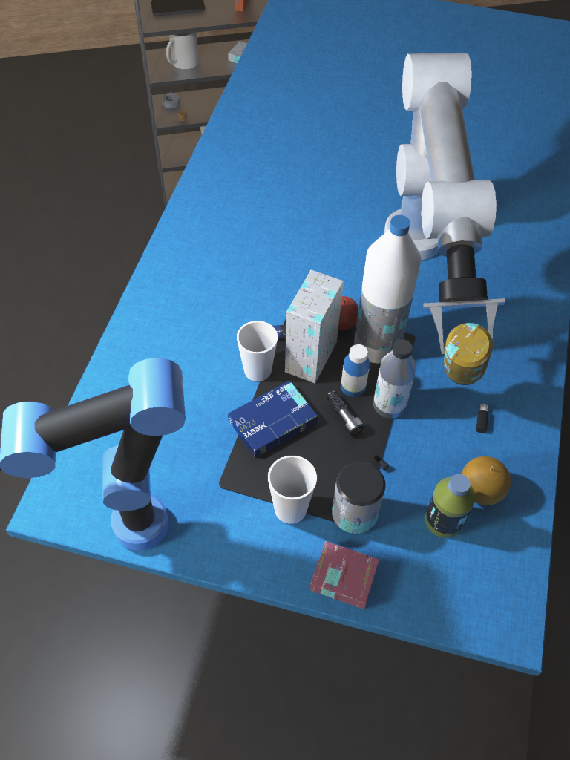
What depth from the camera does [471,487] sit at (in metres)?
1.223

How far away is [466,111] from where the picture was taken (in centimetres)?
188.1

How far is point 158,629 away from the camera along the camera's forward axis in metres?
2.058

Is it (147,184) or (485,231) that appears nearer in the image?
(485,231)

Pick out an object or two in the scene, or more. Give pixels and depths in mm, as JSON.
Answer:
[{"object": "can", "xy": [358, 497], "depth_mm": 1191}, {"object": "bottle", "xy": [450, 506], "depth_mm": 1202}]

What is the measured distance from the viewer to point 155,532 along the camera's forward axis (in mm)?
1238

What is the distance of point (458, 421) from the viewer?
140.1 cm

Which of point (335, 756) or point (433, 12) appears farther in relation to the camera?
point (433, 12)

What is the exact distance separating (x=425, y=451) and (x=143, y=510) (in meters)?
0.486

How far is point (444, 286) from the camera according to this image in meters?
1.284

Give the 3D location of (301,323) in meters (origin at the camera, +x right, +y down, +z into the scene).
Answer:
(0.027, -0.092, 1.317)

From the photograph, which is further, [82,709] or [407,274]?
[82,709]

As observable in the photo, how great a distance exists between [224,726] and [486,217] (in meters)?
1.347

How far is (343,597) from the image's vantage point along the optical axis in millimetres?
1200

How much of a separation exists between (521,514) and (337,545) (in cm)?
31.1

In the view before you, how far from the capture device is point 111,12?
3.341 meters

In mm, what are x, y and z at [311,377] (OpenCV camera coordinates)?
(47, -5, 1427)

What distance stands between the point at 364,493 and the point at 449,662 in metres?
1.032
